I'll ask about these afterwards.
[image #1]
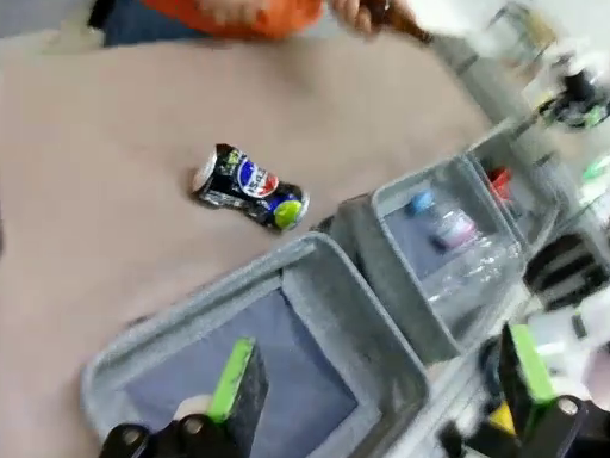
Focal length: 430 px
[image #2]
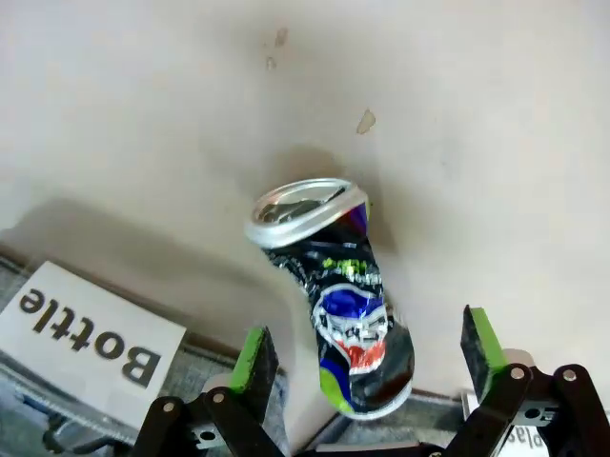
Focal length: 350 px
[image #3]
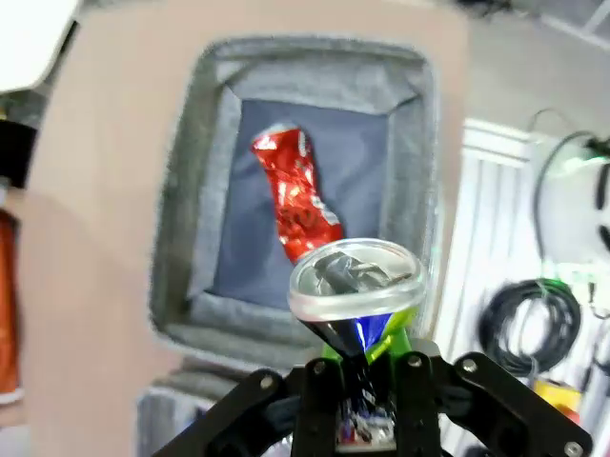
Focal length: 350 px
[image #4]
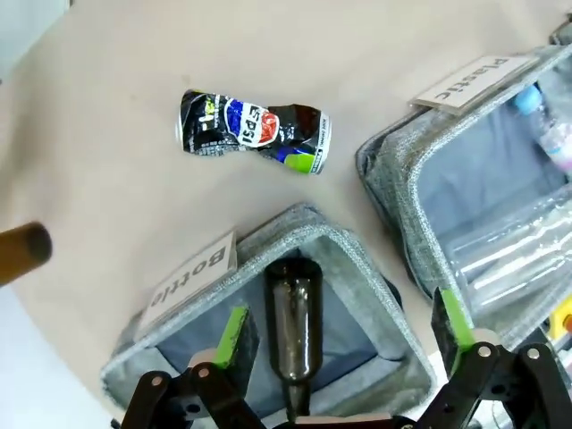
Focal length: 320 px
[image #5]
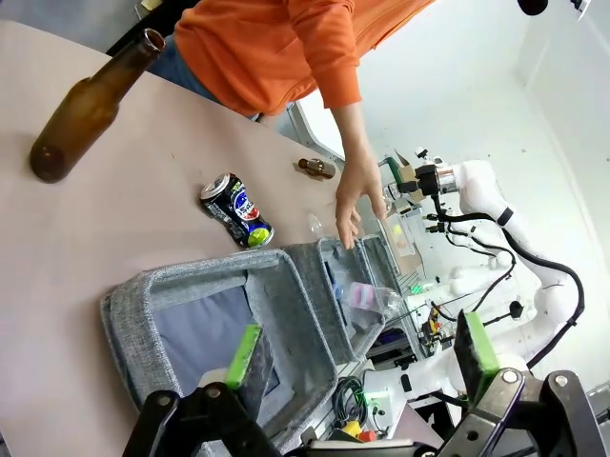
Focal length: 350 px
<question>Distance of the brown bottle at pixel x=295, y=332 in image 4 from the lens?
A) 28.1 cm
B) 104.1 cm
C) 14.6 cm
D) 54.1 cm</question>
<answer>A</answer>
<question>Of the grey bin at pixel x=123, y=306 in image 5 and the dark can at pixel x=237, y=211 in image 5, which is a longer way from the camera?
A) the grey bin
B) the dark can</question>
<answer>B</answer>
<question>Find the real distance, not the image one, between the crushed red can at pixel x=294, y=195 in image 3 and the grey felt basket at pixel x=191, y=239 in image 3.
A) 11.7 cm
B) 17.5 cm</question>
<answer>A</answer>
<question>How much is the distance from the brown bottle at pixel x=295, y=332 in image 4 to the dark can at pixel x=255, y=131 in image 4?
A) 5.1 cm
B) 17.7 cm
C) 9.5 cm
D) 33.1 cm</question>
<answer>B</answer>
